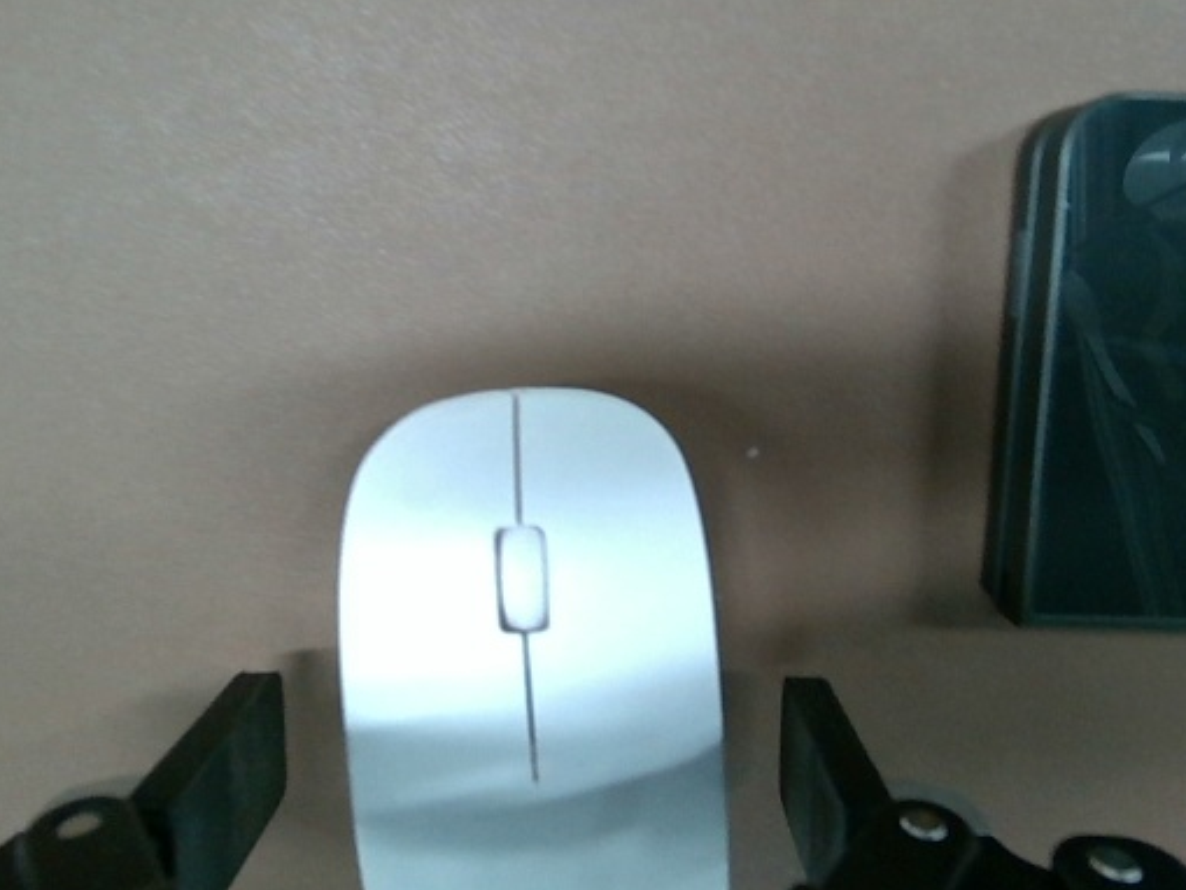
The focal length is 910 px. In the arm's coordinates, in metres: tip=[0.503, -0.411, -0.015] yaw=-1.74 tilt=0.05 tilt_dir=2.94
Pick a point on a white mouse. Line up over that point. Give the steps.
White mouse: pixel (532, 658)
Spot straight below the gripper: (533, 703)
Offset right in the image: about 0.002 m
Offset up in the image: about 0.023 m
Image right, in the arm's axes = (cos(yaw), sin(yaw)) = (cos(-1.74), sin(-1.74)) = (-0.168, -0.986)
Image up, in the arm's axes = (-sin(yaw), cos(yaw)) = (0.986, -0.168)
Move = offset right * image right + offset up * image up = 0.002 * (-0.168, -0.986) + 0.023 * (0.986, -0.168) = (0.022, -0.006) m
Goal = tip + move = (0.503, -0.411) + (0.022, -0.006) = (0.525, -0.417) m
Distance to move = sqrt(0.022^2 + (-0.006)^2) = 0.023 m
Lined up before moving (within 0.02 m)? 0.023 >= 0.02, so no
